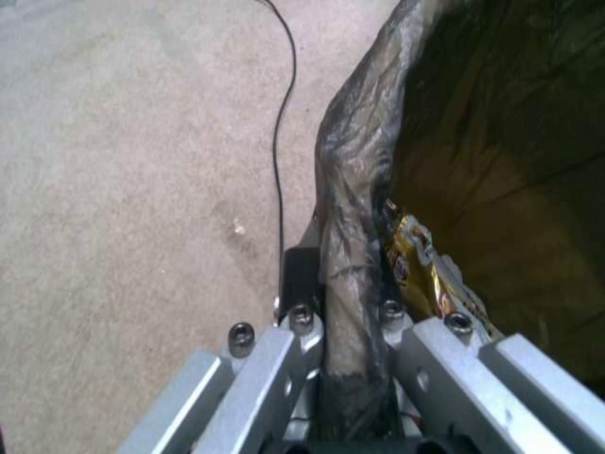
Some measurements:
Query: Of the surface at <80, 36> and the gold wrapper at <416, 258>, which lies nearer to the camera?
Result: The gold wrapper at <416, 258> sits closer.
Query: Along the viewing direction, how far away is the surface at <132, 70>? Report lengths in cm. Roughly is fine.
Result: I'd say 73 cm.
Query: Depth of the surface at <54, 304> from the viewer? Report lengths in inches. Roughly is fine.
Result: Looks like 18 in.
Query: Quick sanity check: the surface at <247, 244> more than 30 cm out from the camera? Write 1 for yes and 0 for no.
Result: 1
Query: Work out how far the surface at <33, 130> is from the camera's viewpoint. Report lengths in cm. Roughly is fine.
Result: Approximately 64 cm.
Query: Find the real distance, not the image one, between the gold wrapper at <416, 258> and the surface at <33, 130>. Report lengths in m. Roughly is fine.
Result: That's roughly 0.78 m.
